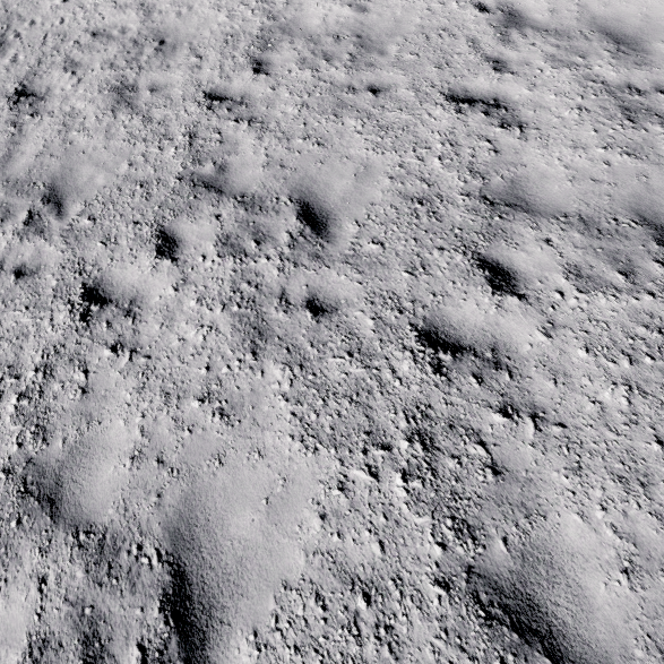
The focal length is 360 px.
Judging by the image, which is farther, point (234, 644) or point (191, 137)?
point (191, 137)

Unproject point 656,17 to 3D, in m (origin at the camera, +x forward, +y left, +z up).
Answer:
(5.74, -5.38, 5.21)

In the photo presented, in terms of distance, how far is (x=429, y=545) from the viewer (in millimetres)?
2817

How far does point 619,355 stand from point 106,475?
4.90 metres

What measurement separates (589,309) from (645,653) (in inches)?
106

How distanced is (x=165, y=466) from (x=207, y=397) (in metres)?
0.71

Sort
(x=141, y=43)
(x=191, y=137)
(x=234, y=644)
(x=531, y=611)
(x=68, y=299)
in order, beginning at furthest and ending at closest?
(x=141, y=43) > (x=191, y=137) > (x=68, y=299) > (x=234, y=644) > (x=531, y=611)

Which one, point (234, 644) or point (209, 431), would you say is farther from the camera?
point (209, 431)

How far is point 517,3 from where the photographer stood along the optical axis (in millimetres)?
6342

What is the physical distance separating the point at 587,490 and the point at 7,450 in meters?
5.35

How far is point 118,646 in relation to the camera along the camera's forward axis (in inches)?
111

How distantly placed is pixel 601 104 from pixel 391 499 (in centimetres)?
599

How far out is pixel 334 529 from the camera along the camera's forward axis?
296 centimetres

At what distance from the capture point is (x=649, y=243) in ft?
12.5

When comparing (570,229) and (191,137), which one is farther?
(191,137)

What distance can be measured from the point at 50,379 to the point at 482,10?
8917 mm

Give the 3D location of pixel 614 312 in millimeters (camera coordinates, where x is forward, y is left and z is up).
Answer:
(3489, -2804, 193)

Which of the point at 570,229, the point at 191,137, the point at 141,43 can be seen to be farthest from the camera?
the point at 141,43

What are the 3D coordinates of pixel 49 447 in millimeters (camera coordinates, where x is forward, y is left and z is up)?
(3693, 2790, -1138)

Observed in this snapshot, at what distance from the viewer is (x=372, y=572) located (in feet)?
9.14

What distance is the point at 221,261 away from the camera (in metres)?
4.54

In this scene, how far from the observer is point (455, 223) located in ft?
14.2

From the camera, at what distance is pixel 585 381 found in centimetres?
322
